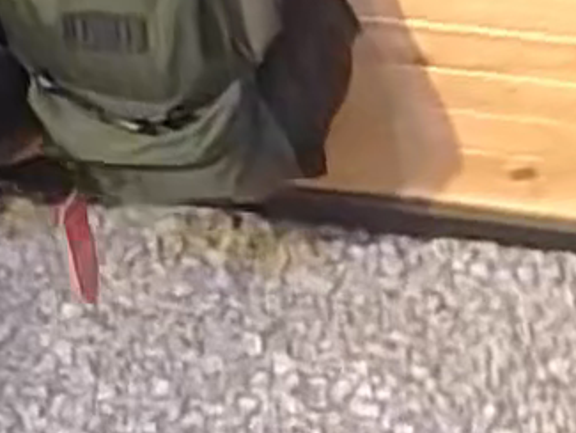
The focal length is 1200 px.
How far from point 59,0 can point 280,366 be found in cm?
61.3

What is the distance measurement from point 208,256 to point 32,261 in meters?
0.236

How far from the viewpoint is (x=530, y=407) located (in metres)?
1.449

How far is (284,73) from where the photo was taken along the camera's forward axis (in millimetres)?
1145

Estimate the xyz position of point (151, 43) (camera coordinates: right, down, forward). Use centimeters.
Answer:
(-12.2, -15.4, 106.1)

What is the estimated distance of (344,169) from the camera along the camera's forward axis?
4.986 ft

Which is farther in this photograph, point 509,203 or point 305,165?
point 509,203

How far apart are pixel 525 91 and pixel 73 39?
541 mm

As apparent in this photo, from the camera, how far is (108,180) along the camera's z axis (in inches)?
47.33

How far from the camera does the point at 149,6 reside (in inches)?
40.89

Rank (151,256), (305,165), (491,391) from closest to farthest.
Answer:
(305,165) → (491,391) → (151,256)

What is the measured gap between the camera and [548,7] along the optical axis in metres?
1.256

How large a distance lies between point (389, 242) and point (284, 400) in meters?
0.259

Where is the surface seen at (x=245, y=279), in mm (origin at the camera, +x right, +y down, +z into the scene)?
(-56, 82, 1586)

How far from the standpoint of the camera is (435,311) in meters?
1.523

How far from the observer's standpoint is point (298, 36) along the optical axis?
3.700 ft

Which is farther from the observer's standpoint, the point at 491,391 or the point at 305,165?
the point at 491,391

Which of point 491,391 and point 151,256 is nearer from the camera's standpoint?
point 491,391

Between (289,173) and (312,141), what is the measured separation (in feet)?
0.156

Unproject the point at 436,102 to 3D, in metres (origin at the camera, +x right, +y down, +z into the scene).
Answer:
(0.175, -0.135, 1.414)

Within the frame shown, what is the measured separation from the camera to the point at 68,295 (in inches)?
62.10

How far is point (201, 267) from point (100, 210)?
0.161m

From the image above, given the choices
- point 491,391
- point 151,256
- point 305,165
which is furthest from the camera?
point 151,256
